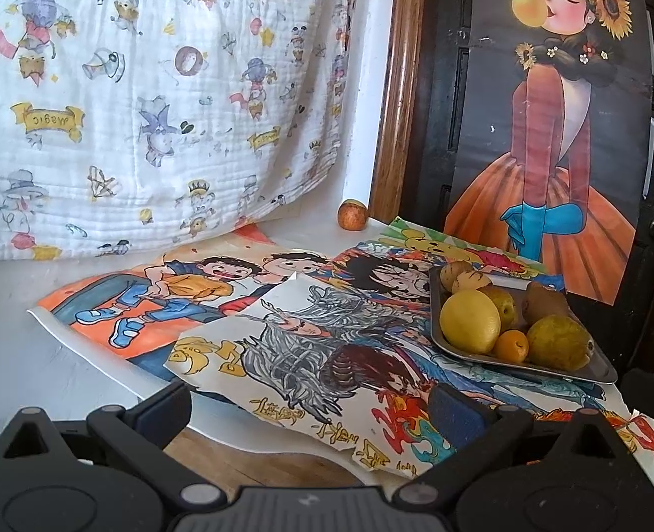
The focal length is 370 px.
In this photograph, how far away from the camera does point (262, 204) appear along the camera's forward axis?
0.562m

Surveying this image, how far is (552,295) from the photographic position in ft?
1.269

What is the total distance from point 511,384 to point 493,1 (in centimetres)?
110.8

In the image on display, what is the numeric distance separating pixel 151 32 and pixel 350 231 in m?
0.573

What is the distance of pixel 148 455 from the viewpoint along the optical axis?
6.5 centimetres

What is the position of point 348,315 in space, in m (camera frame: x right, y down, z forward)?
(0.021, 0.048, 0.367)

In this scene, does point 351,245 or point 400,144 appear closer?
point 351,245

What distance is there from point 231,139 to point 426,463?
16.14 inches

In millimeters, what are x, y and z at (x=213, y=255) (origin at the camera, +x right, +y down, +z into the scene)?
(-152, -15, 484)

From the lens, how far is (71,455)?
0.189 feet

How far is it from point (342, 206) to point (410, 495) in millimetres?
755

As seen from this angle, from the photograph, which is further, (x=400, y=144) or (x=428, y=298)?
(x=400, y=144)

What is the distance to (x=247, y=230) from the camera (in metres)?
0.574

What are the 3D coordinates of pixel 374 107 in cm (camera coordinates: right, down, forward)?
(11.7, -38.3, 84.0)

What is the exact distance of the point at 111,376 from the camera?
0.213 meters

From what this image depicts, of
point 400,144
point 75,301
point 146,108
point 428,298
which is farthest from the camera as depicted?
point 400,144

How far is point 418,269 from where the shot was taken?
588mm

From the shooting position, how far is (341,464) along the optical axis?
166 millimetres

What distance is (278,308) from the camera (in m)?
0.359

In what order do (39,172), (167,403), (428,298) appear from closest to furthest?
(167,403), (39,172), (428,298)

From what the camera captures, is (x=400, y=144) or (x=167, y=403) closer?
(x=167, y=403)

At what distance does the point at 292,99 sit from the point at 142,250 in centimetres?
32.0

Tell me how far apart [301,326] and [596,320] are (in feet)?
3.451
